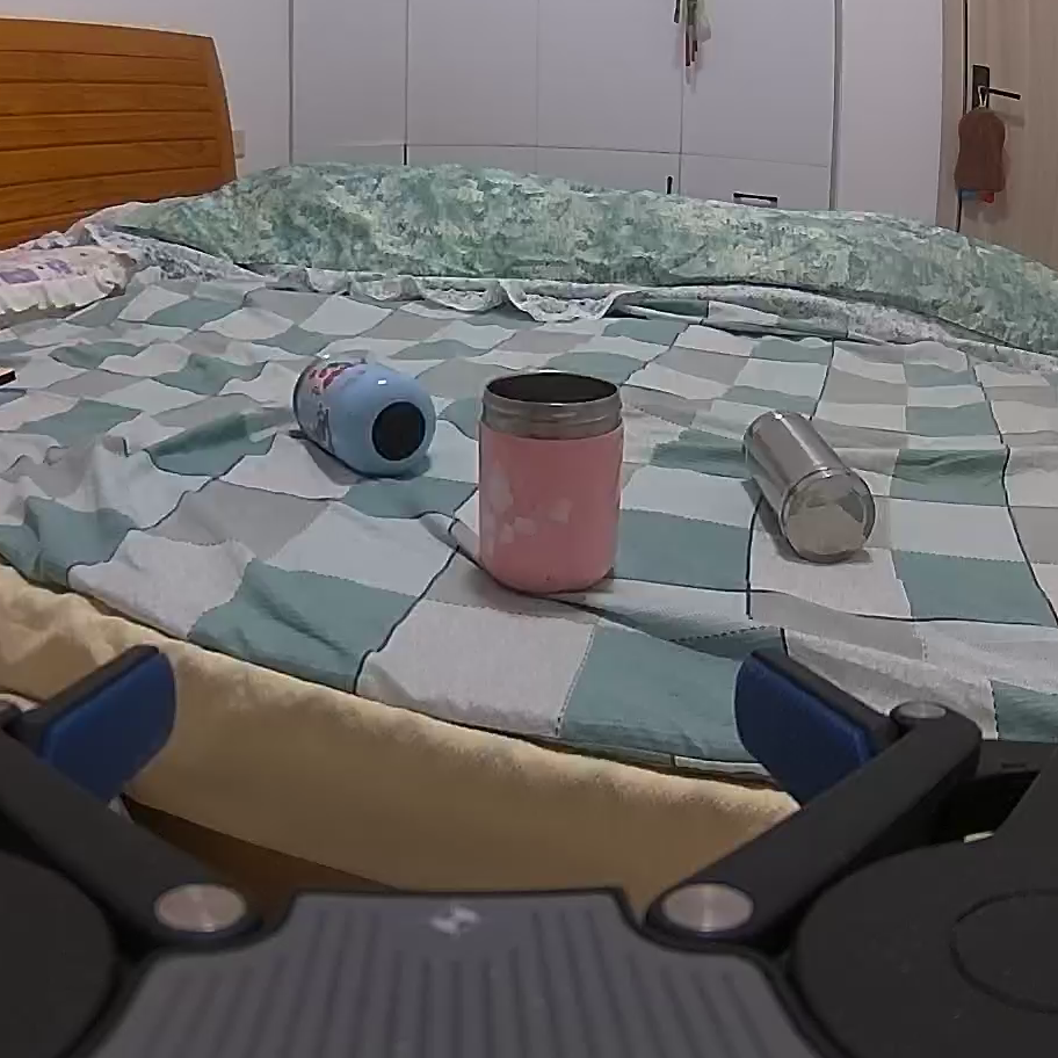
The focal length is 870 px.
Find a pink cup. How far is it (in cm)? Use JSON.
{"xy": [550, 482], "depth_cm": 46.1}
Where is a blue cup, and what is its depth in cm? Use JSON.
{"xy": [367, 415], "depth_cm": 63.7}
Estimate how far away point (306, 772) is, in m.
0.382
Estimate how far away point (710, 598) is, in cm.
47.4
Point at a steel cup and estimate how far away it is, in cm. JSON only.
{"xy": [808, 485], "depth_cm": 51.7}
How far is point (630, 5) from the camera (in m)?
2.169
